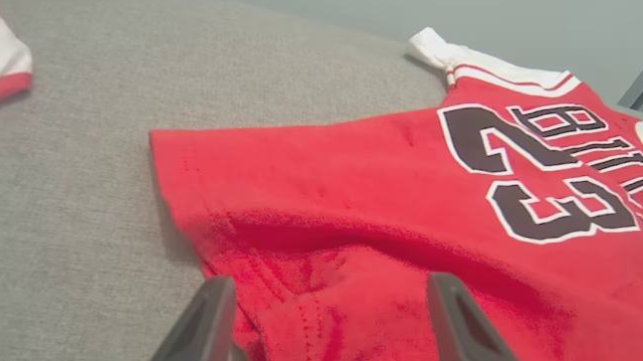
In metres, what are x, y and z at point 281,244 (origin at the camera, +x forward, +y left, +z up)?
(0.183, 0.015, -0.024)

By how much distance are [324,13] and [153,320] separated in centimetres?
63.5

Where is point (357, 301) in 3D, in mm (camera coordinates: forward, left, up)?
(150, -12, -38)

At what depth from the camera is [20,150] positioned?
0.211 metres

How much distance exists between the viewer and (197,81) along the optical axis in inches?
11.19

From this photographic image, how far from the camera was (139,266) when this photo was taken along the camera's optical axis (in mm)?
182

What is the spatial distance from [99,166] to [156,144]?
27mm

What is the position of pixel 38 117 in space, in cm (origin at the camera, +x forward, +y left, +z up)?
(22.9, 12.7, 2.8)

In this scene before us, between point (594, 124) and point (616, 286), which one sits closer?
point (616, 286)

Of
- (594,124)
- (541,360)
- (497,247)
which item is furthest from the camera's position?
(594,124)

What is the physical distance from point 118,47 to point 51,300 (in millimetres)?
174

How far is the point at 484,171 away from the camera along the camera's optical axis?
24.3cm

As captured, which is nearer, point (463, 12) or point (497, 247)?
point (497, 247)

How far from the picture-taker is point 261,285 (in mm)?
179

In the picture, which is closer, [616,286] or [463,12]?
[616,286]

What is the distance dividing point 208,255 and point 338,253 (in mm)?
49

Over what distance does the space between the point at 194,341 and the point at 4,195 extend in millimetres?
150

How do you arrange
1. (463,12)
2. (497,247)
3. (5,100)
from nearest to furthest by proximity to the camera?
(497,247) → (5,100) → (463,12)

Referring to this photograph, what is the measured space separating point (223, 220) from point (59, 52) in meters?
0.163

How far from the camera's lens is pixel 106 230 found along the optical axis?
19.0 centimetres

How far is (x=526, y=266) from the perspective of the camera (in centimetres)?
18.1

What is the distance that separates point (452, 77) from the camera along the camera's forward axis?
1.218 feet

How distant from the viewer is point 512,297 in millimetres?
179
